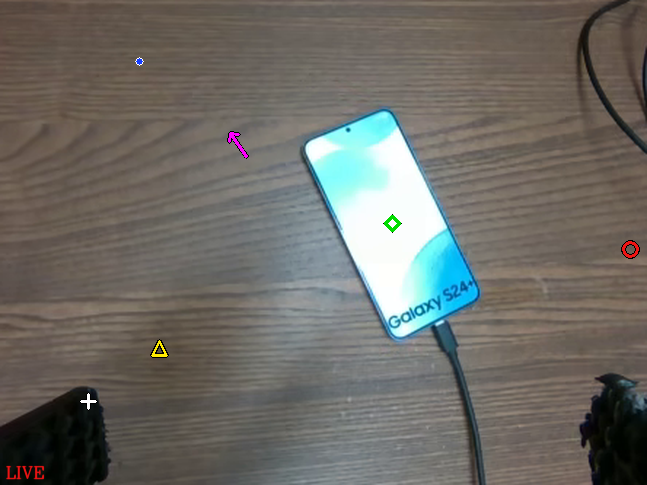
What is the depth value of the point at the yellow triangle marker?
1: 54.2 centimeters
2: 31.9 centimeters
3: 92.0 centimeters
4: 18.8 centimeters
2
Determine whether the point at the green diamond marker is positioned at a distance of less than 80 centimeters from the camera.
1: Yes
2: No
1
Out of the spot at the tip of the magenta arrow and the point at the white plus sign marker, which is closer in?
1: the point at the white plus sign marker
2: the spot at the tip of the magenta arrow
1
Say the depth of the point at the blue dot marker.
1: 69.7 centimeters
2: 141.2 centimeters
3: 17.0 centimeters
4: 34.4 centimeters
4
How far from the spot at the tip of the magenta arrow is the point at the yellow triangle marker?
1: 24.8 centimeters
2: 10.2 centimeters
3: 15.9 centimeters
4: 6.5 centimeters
3
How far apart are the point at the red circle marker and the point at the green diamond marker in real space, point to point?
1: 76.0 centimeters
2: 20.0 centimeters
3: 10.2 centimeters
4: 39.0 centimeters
2
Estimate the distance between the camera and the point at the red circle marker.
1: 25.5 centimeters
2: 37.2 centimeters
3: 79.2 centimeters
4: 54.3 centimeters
2
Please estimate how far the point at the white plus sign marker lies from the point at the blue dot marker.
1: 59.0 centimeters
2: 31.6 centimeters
2
